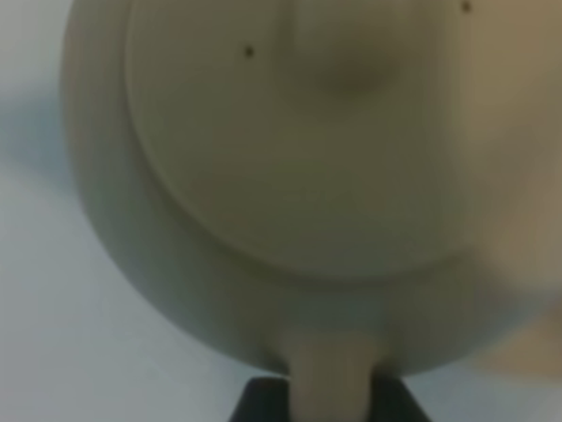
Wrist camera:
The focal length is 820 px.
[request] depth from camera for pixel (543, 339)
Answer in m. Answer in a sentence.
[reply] Along the camera's viewing axis, pixel (543, 339) is 0.211 m out.
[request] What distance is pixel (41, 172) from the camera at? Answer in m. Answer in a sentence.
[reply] Seen from the camera, pixel (41, 172) lies at a depth of 0.268 m.
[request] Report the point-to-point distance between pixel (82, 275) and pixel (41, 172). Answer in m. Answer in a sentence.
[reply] distance from pixel (82, 275) to pixel (41, 172) is roughly 0.036 m
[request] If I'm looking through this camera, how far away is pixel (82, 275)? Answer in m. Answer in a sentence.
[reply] The camera sees pixel (82, 275) at a depth of 0.268 m.
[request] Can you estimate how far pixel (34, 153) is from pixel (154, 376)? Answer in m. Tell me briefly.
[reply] Straight-line distance, pixel (154, 376) to pixel (34, 153): 0.081 m.
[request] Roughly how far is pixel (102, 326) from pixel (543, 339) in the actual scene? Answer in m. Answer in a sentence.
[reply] The direct distance between pixel (102, 326) and pixel (543, 339) works out to 0.137 m.
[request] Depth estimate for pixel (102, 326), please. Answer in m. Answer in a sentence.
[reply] The distance between the lens and pixel (102, 326) is 0.269 m.
